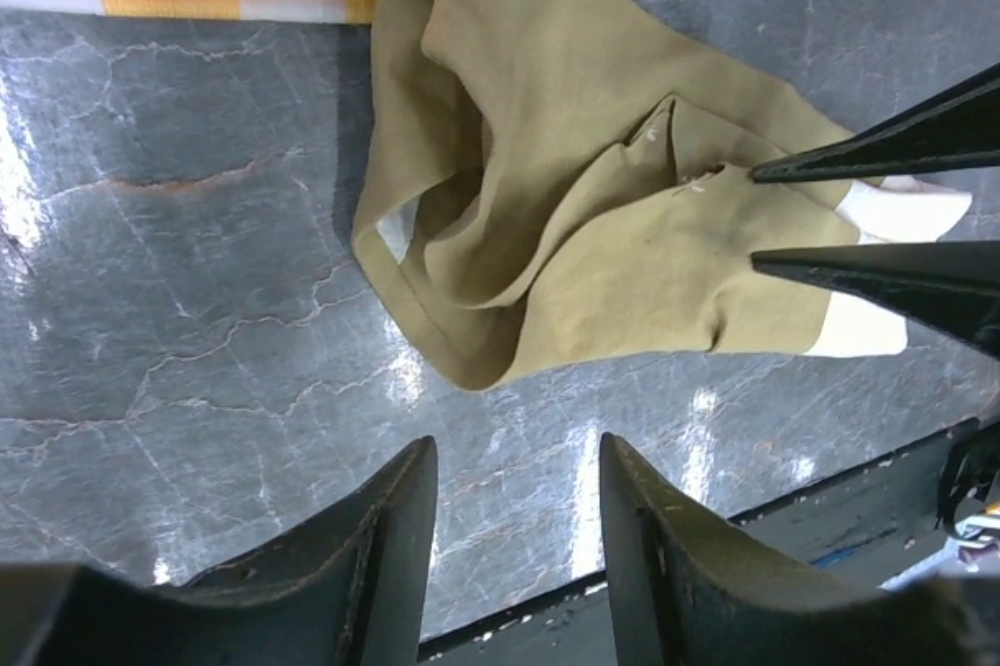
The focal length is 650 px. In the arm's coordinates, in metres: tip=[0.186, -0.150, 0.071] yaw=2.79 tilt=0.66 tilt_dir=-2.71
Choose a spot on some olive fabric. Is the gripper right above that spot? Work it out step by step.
Olive fabric: at (564, 210)
Spot straight below the gripper: (422, 354)
Error right in the picture: about 0.041 m
Error up in the picture: about 0.042 m
Picture right, in the arm's axes = (cos(yaw), sin(yaw)) = (cos(2.79), sin(2.79)) = (-0.939, 0.344)
Picture up, in the arm's axes = (-sin(yaw), cos(yaw)) = (-0.344, -0.939)
Move = error right * picture right + error up * picture up = 0.041 * (-0.939, 0.344) + 0.042 * (-0.344, -0.939) = (-0.053, -0.025) m
New position = tip + move = (0.186, -0.150) + (-0.053, -0.025) = (0.133, -0.175) m
Length of the move = sqrt((-0.053)^2 + (-0.025)^2) = 0.059 m
Lined up (within 0.02 m)? 0.059 >= 0.02, so no
